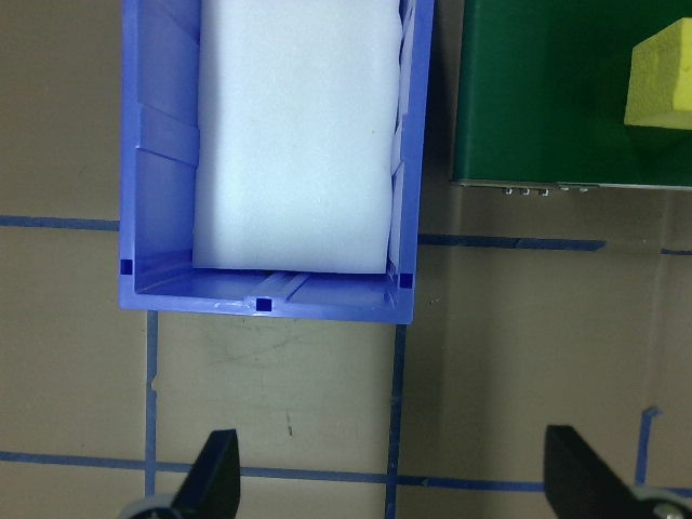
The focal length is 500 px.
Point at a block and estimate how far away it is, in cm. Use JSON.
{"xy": [662, 80], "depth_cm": 32.5}
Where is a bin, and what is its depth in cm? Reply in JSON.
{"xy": [162, 162], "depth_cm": 36.8}
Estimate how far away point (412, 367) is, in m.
0.477
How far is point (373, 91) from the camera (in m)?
0.419
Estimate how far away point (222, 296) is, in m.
0.341
